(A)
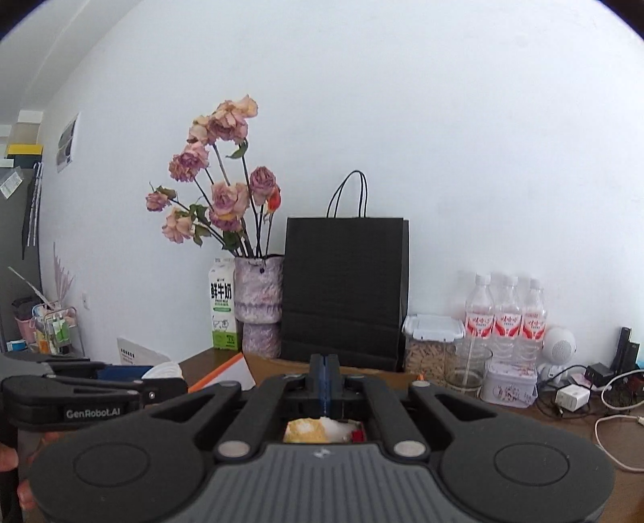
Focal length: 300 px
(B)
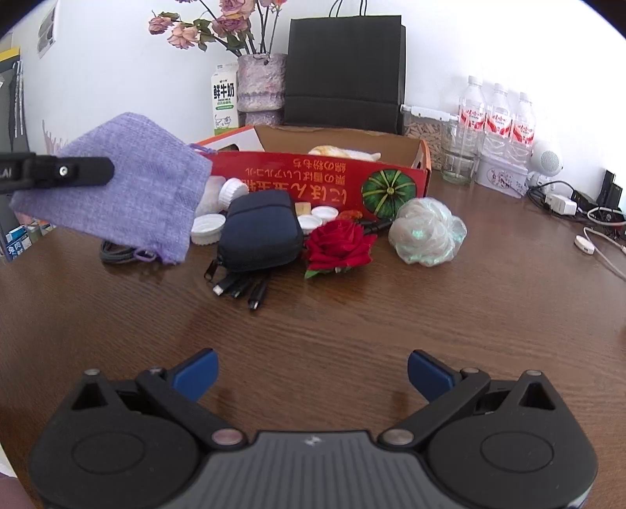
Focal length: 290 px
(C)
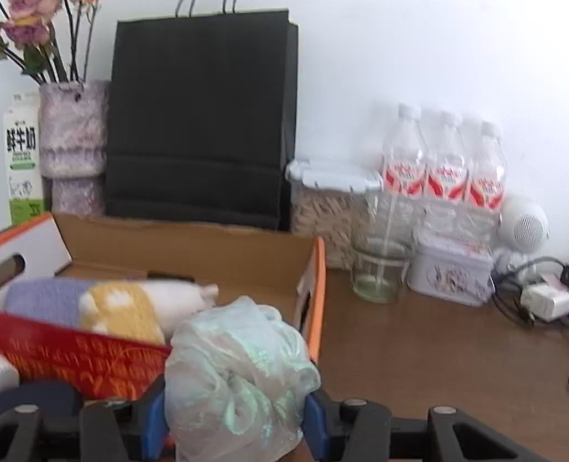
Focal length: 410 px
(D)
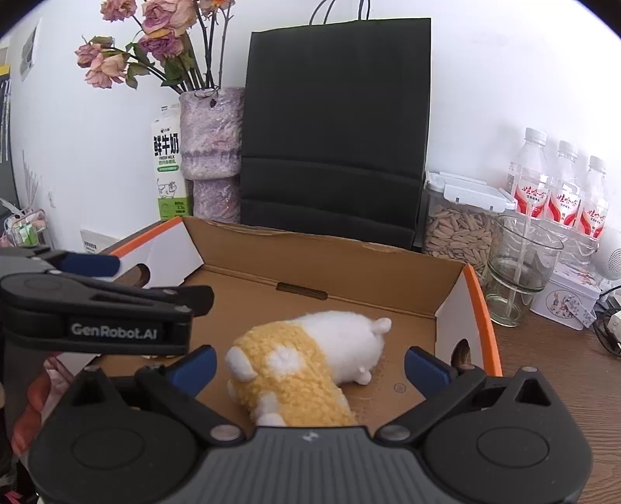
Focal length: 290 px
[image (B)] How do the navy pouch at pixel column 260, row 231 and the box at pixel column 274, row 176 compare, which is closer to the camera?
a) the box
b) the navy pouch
b
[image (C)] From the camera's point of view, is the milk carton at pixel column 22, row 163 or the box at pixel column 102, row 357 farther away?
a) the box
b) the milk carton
b
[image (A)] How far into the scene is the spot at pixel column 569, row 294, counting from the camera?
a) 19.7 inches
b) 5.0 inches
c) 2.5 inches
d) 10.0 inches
a
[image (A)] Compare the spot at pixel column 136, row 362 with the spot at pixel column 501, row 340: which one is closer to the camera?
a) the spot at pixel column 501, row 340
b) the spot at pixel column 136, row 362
a
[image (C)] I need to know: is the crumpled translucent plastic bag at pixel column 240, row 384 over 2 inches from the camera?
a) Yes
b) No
a
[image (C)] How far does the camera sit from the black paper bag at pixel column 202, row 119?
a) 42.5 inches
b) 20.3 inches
b
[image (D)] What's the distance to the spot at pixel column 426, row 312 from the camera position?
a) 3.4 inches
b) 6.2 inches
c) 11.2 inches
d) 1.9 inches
c
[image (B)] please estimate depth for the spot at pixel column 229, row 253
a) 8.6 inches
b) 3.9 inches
a
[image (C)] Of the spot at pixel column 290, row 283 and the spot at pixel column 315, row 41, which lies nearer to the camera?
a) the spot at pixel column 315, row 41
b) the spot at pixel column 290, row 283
b
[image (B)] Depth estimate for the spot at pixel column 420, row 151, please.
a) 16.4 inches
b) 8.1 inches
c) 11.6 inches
a
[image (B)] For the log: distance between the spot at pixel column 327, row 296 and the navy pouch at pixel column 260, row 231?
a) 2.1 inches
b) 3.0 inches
b
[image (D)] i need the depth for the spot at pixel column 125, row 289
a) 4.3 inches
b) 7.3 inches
a
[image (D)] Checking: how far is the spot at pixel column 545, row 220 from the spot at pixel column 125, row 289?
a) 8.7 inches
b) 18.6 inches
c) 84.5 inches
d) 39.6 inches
b
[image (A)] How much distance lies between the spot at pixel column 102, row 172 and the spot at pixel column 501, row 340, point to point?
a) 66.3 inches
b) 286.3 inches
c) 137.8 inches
a
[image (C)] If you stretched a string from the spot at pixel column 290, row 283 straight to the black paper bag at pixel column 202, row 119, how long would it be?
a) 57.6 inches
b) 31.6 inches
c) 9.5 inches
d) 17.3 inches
c
